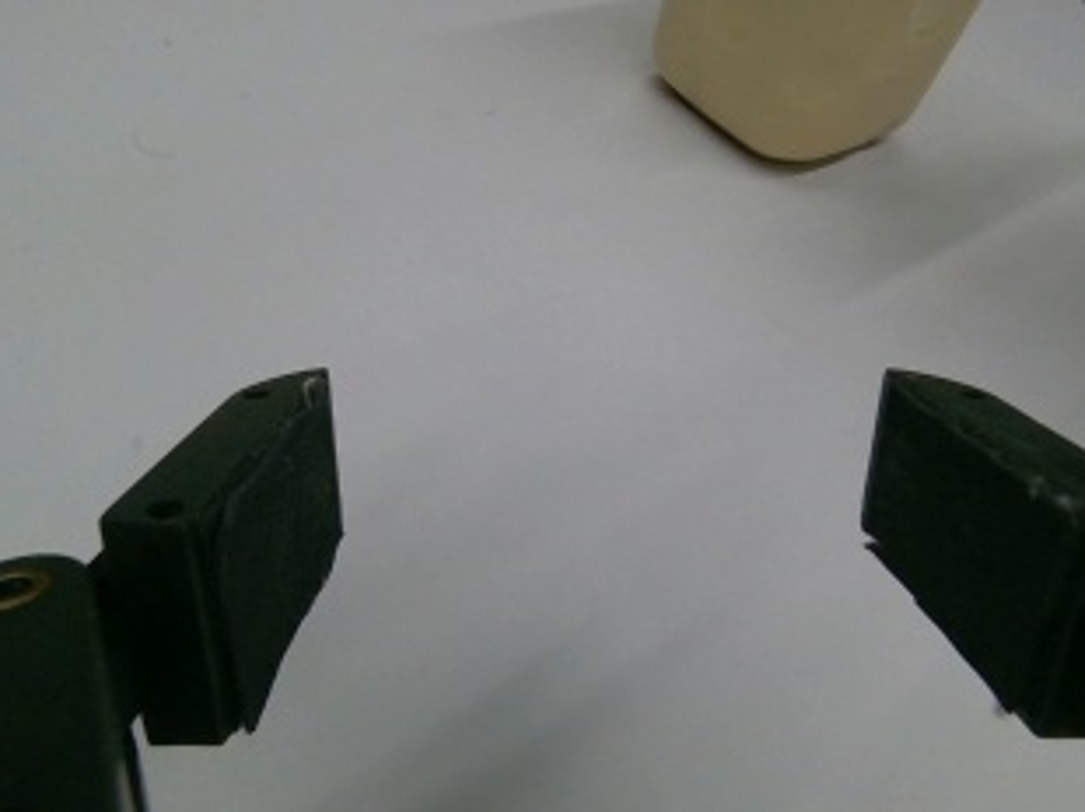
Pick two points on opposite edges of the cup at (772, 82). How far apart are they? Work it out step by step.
Physical span: about 9.3 cm
Opposite edges: (666, 82), (932, 82)
Apparent span = 932 - 666 = 266 px
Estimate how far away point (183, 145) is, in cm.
22.4
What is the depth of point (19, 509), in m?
0.146
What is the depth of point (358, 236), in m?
0.212
